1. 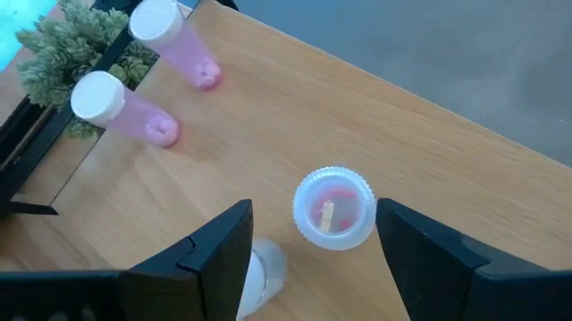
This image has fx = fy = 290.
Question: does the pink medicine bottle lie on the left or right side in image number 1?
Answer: left

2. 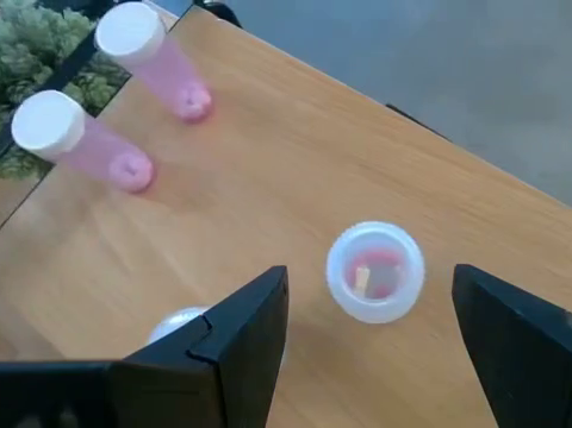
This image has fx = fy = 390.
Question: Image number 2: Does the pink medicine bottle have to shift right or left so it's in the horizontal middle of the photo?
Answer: right

